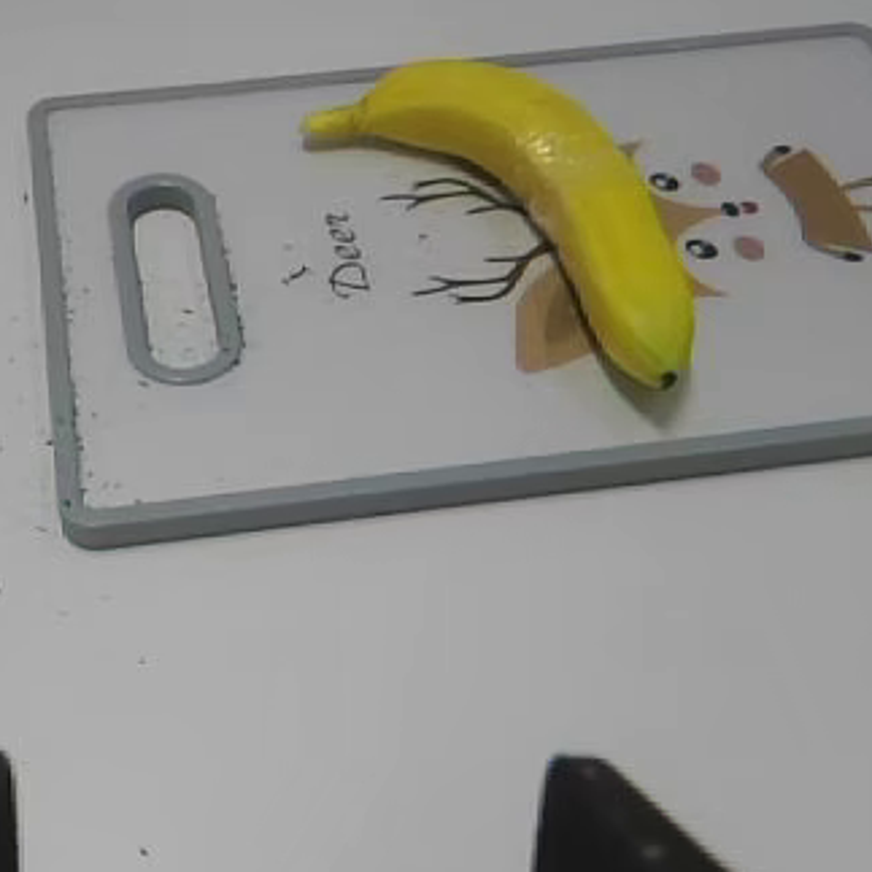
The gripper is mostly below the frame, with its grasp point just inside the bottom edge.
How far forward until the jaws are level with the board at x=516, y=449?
~0.301 metres.
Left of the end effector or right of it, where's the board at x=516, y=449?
Right.
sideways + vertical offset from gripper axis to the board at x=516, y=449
Right 0.081 metres and down 0.059 metres.
